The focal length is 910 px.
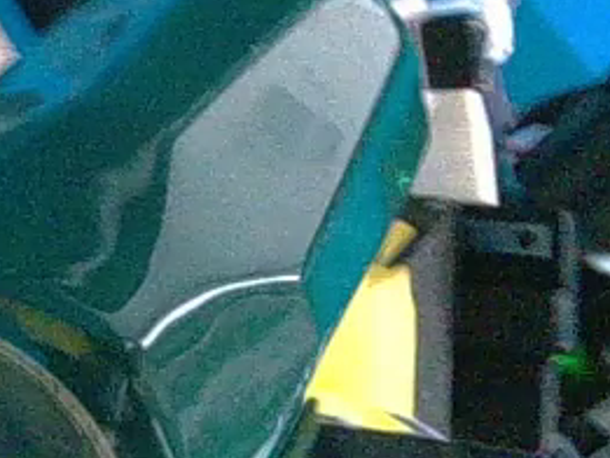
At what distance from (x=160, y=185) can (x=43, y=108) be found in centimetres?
2.4

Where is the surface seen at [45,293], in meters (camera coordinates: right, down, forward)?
(-0.032, 0.008, 0.113)

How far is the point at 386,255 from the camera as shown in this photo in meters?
0.234

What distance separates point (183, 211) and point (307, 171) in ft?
0.090

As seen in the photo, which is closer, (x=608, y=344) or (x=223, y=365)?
(x=223, y=365)

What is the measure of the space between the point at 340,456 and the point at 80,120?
769mm

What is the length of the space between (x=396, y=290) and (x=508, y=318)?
58 millimetres

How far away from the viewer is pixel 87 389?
113 mm

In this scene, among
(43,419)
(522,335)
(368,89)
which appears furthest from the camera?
(522,335)

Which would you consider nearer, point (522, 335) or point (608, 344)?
point (522, 335)

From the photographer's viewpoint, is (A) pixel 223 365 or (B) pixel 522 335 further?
(B) pixel 522 335

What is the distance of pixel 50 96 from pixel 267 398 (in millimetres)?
55

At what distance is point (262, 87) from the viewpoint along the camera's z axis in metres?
0.149

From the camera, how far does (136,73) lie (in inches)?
5.55

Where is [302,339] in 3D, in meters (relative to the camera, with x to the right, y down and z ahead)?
(-0.001, 0.016, 0.139)

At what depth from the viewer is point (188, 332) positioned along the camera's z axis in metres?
0.121

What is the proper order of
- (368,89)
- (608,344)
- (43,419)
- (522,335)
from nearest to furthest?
1. (43,419)
2. (368,89)
3. (522,335)
4. (608,344)

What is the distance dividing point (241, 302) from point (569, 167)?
220 mm

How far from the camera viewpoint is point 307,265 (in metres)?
0.139

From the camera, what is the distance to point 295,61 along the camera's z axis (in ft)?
0.515

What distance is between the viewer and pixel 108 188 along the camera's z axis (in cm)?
12.4

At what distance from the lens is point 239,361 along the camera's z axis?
0.420 ft

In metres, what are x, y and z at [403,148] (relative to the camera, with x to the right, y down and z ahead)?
(0.018, -0.016, 0.179)
